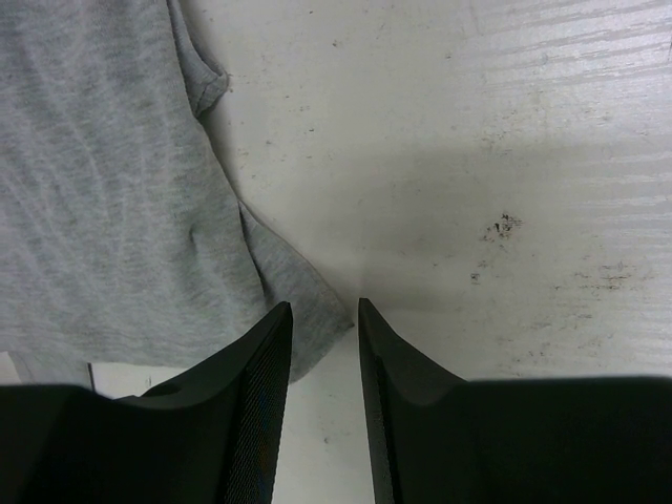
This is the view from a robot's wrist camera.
Prompt: how far point (531, 58) from point (290, 288)
(Unit: centimetres) Just the number.
Response: 10.7

Prompt: How far is point (40, 32) from point (366, 56) (centimetres)? Just the number.
Response: 14.1

Prompt: Estimate depth: point (439, 321). (Unit: centimetres) Just the number.
Response: 14.1

Prompt: How far into the scene is point (40, 32), counting from the camera (centimetres)? Just the number.
Response: 16.9

Prompt: Assess if point (366, 56) is at a larger distance from the camera than point (290, 288).
Response: no

